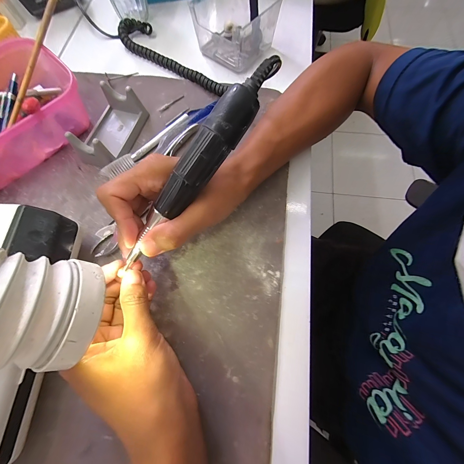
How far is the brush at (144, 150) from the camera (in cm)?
28.7
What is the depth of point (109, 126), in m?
0.264
